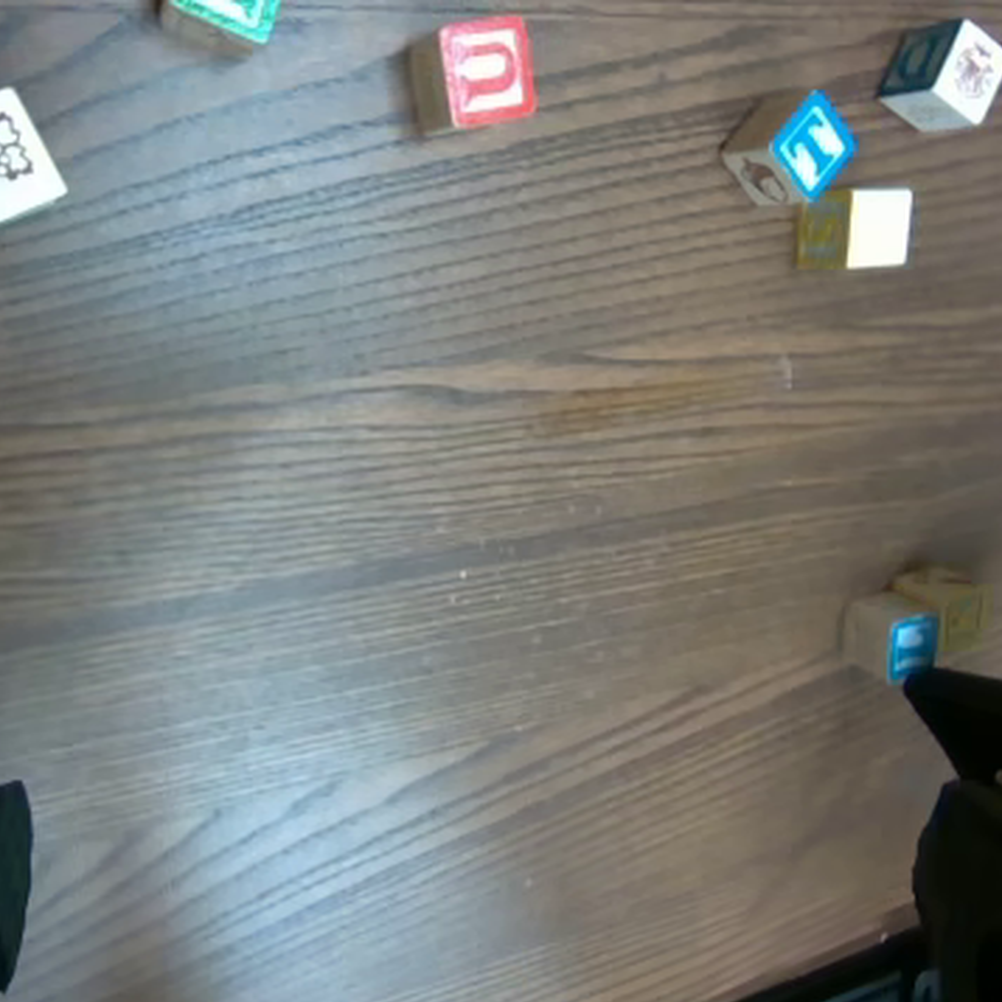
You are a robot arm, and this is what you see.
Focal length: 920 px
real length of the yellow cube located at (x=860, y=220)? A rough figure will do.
about 4 cm

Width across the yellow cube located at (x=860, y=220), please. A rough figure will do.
about 3 cm

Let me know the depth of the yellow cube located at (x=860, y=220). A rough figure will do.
about 36 cm

